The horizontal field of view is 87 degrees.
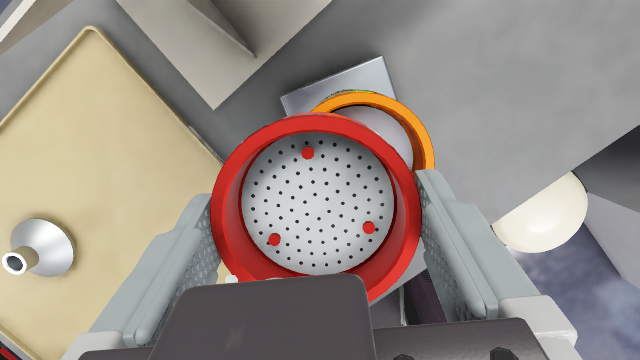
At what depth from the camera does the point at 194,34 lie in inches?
15.78

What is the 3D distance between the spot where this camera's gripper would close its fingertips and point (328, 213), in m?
0.009

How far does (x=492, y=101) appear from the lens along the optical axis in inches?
16.11

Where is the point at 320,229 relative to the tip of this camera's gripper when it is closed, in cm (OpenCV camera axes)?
(0.2, 1.2, 0.8)

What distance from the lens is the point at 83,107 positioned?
1.405 ft

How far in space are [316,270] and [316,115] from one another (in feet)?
0.269

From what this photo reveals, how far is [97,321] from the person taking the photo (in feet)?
0.309

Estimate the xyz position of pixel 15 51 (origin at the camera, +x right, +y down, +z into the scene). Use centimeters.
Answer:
(-37.8, -16.0, 41.8)

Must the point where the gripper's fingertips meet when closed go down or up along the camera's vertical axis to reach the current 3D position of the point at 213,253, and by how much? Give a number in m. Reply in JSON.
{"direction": "down", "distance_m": 0.019}

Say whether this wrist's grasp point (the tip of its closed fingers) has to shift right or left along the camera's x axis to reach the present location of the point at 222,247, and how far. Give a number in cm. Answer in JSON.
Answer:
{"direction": "left", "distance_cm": 4.1}

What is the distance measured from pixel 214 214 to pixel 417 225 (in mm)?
86

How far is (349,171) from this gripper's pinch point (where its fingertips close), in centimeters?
2.3

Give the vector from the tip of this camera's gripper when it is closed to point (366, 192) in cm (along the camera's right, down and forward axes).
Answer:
(2.4, -0.7, 0.3)

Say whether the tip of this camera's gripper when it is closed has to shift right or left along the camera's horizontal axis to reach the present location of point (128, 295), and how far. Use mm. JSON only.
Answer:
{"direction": "left", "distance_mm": 56}

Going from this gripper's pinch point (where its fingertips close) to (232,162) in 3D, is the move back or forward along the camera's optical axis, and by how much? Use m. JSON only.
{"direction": "back", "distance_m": 0.021}

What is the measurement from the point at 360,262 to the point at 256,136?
0.083 meters

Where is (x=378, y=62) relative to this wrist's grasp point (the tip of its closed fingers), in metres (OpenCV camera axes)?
(0.068, -0.146, 0.225)

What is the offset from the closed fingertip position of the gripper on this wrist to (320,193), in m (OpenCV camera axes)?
(0.002, -0.006, 0.004)

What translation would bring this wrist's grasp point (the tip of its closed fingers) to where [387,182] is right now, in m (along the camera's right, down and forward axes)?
(0.034, -0.011, 0.001)

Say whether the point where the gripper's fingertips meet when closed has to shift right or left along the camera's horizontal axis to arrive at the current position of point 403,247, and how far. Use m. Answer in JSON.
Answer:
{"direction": "right", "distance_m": 0.037}
